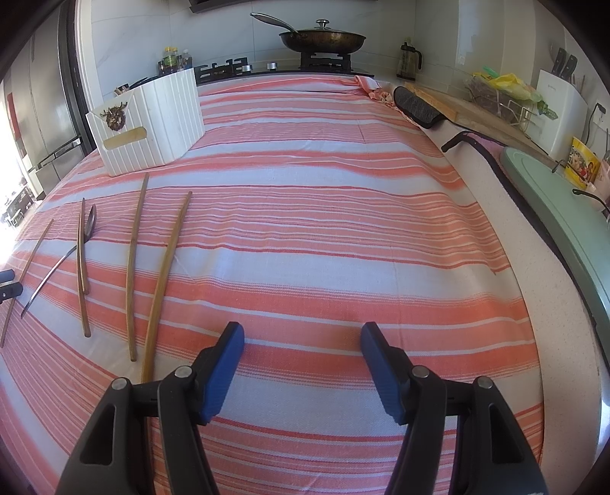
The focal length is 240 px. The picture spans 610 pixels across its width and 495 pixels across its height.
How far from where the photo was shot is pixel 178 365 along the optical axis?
0.108 m

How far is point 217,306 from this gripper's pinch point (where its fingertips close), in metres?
0.052

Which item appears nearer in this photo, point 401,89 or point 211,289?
point 211,289

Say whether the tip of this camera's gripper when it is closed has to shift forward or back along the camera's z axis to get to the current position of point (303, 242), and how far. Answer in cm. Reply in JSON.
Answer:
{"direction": "forward", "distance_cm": 3.2}

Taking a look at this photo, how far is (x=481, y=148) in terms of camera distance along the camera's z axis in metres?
0.152

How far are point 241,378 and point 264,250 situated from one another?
8.5 centimetres

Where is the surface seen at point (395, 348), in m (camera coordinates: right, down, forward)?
(0.039, 0.036, 0.087)

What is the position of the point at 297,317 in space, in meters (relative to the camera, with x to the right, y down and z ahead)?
(-0.002, 0.030, 0.127)

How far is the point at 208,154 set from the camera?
26.3cm

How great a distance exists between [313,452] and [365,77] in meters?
0.693

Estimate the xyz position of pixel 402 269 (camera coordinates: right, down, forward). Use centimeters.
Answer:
(6.6, 0.4, 14.3)

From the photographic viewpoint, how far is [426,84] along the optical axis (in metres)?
0.617

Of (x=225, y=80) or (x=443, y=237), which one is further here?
(x=225, y=80)

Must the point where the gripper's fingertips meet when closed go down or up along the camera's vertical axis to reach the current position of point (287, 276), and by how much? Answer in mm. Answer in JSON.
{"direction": "up", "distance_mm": 28}

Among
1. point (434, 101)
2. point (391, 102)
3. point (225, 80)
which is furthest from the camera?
point (225, 80)

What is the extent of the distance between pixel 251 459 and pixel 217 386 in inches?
1.82

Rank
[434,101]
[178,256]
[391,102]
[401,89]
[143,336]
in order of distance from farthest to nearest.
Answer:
[391,102] > [401,89] > [434,101] > [178,256] > [143,336]

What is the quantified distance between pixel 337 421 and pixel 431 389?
1.99 inches

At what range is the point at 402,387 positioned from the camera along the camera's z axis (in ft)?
0.217

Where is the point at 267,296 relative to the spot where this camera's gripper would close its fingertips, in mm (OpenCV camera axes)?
(-21, -17, 7)

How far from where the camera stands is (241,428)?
0.291 feet

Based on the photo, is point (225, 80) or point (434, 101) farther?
point (225, 80)

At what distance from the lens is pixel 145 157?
24.8cm

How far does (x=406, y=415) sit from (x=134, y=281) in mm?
184

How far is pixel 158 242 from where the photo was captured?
168 mm

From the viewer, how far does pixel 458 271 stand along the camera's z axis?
0.137 metres
